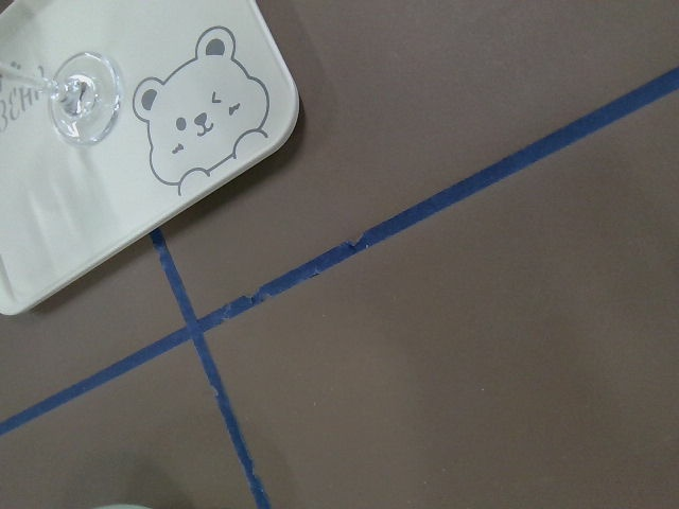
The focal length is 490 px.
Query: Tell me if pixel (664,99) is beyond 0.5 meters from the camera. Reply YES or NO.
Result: NO
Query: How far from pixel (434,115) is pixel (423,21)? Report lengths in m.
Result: 0.056 meters
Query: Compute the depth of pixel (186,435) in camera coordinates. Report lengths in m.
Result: 0.344 meters
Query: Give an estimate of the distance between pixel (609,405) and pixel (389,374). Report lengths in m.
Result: 0.117 meters
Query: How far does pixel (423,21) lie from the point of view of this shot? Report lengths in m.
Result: 0.287 meters
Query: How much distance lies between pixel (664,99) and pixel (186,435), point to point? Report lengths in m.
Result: 0.353 meters
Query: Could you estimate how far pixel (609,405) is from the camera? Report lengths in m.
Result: 0.253 meters
